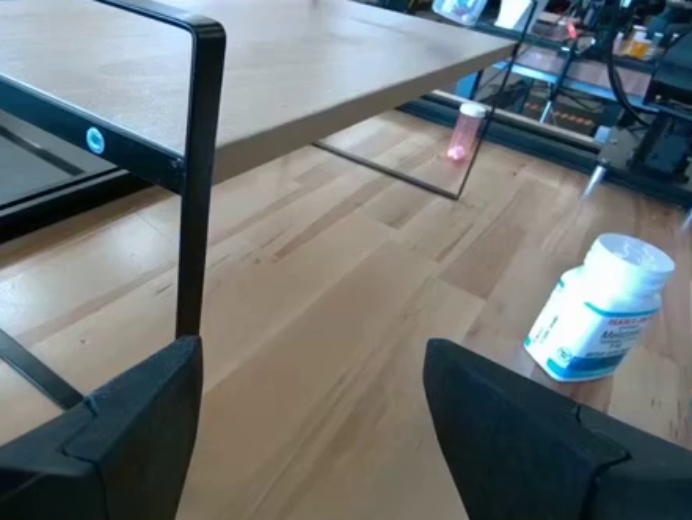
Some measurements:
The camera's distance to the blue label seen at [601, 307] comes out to 10.7 in.
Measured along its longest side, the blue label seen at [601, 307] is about 3.6 in.
